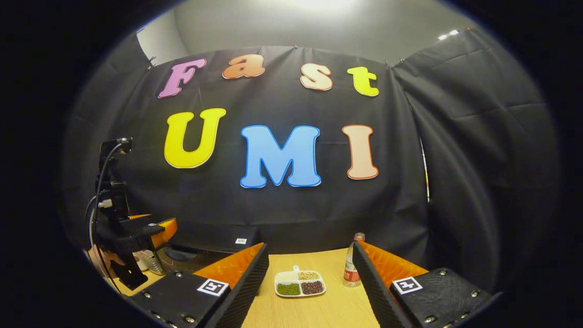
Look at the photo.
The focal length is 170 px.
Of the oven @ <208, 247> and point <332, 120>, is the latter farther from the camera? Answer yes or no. Yes
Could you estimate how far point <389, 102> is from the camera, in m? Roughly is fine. About 0.82 m
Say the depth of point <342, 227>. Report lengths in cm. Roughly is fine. About 67 cm
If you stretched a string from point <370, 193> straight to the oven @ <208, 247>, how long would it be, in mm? About 698 mm
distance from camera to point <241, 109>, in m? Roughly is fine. About 0.70 m
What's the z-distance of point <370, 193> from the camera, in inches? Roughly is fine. About 28 in
